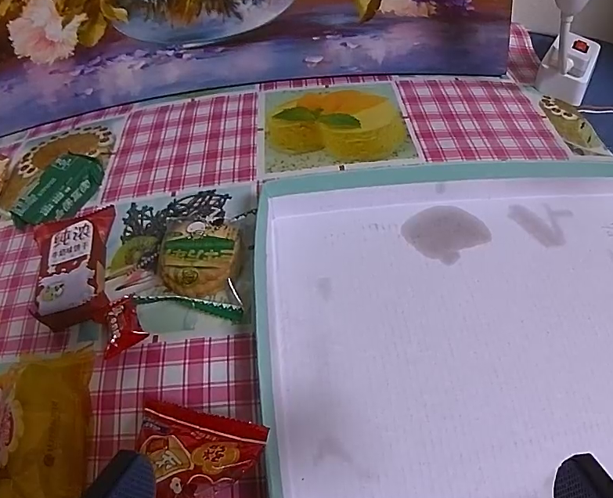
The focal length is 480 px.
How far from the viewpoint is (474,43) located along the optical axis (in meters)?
0.408

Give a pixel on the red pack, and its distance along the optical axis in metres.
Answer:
(185, 489), 0.173 metres

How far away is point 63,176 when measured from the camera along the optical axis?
0.336 metres

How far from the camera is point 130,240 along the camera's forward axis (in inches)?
12.64

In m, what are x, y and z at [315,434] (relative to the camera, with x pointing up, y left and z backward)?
(-0.090, -0.003, -0.223)

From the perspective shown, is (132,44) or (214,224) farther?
(132,44)

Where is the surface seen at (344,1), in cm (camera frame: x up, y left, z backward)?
(22.2, -2.9, -38.9)

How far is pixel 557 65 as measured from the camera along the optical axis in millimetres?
382

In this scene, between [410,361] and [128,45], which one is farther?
[128,45]

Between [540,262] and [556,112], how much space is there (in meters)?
0.194

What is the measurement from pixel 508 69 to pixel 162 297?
0.397 m

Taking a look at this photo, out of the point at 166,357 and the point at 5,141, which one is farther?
the point at 5,141

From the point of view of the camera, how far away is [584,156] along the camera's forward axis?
1.137 ft

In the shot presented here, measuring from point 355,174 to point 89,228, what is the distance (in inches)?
7.01

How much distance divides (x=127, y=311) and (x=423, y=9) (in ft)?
1.152

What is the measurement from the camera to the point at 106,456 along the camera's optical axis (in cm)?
22.4

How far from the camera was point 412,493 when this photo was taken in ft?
0.655

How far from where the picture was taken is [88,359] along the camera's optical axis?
0.225 metres
